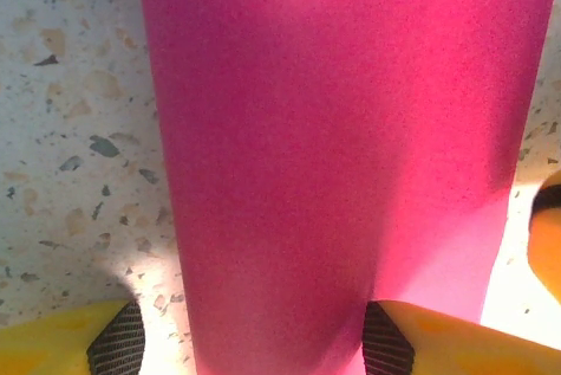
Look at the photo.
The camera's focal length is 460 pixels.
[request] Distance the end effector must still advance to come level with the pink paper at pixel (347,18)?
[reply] 13 mm.
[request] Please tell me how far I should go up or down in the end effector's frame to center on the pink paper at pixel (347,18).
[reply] 57 mm up.
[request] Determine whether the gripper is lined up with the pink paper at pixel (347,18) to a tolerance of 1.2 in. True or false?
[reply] False.
